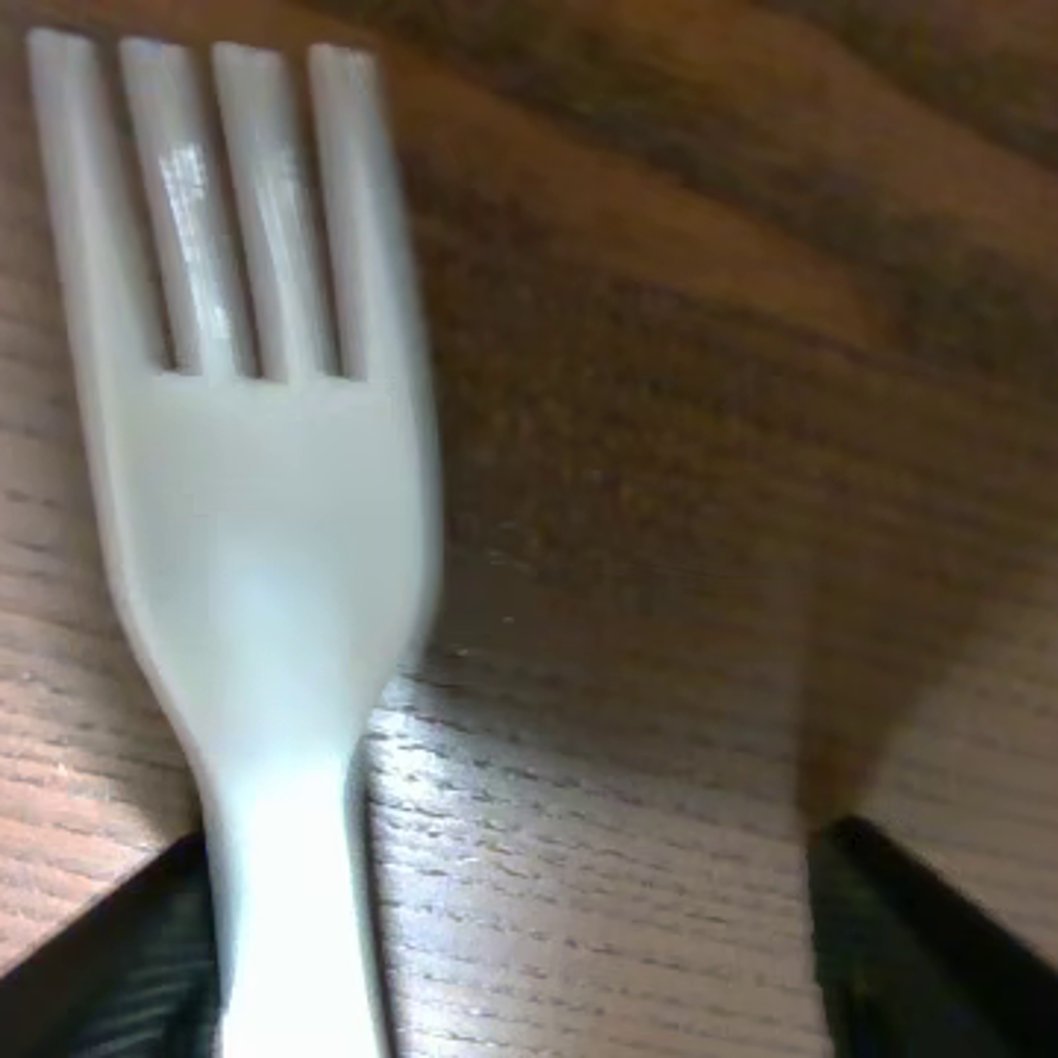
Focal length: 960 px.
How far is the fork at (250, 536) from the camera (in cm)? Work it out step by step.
Actual size ≈ 2.8 cm
Opposite edges: (105, 558), (437, 508)
Size in pixels = √((437 - 105)² + (558 - 508)²) = 336 px
Distance = focal length × actual size / size in pixels = 960 × 2.8 / 336 = 8.0 cm
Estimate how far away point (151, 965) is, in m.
0.073
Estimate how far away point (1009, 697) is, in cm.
9.3
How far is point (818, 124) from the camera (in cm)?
7.0
